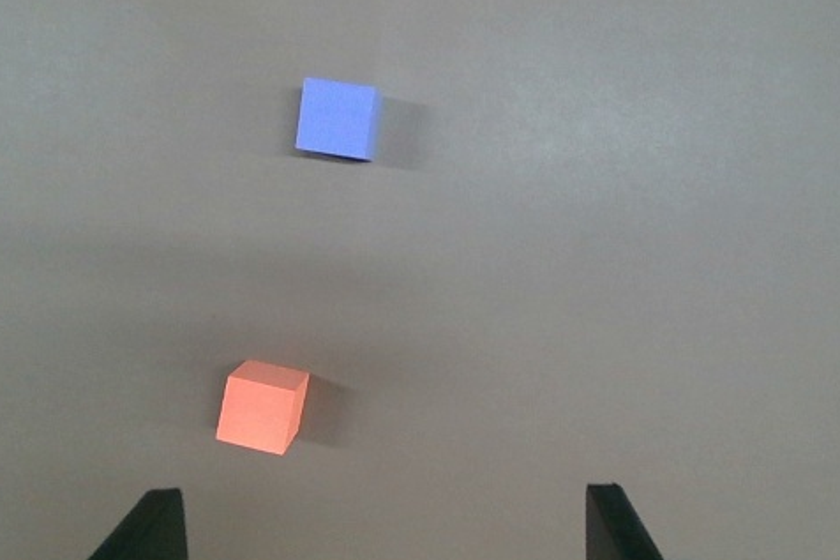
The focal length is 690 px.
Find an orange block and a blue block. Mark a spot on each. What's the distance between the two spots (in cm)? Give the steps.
Orange block: pixel (263, 398), depth ≈ 59.9 cm
Blue block: pixel (339, 119), depth ≈ 56.7 cm
Difference in the image plane ≈ 24.9 cm
Depth difference = 59.9 − 56.7 = 3.2 cm
Distance = √(difference in the image plane² + depth difference²) = √(24.9² + 3.2²) = 25.1 cm
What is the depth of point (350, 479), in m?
0.666
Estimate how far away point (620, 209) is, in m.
0.623
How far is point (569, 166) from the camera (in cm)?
62.0
